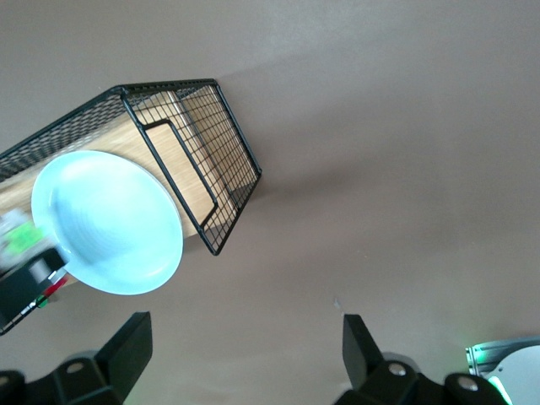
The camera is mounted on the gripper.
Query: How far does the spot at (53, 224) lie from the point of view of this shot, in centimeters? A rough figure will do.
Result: 40
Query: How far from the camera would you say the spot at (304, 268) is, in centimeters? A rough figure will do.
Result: 57
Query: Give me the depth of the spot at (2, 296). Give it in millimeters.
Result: 333
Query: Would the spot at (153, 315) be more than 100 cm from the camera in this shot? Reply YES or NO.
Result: NO
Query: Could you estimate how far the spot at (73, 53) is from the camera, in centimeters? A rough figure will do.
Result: 48
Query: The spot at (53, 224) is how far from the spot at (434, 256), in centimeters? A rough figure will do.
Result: 55
